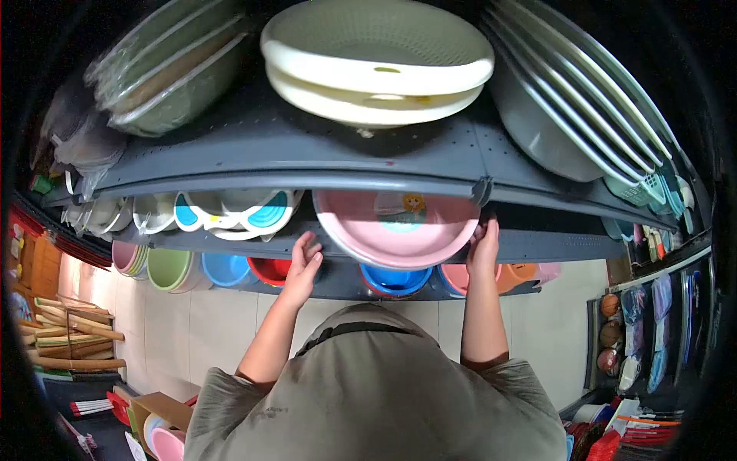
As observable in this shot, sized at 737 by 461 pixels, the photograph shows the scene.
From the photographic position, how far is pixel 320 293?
4.412ft

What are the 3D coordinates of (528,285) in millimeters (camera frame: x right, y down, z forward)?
(1165, 387, 1423)

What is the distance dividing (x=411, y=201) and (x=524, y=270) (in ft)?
3.23

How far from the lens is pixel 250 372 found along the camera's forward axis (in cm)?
33.8

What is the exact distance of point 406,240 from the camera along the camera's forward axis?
58.9 centimetres

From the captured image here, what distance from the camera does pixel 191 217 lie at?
14.78 inches

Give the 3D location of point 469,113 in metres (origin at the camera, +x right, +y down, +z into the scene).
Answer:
(0.141, -0.169, 0.282)

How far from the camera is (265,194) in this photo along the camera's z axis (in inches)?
15.59

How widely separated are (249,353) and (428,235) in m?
0.49

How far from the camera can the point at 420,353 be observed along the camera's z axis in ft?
1.02

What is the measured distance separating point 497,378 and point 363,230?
1.456ft

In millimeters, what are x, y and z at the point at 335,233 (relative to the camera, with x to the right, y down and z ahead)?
(-65, 1, 454)

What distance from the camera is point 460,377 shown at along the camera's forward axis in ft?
0.84

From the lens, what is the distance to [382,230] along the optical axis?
593 millimetres

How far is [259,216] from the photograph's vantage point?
38.7cm
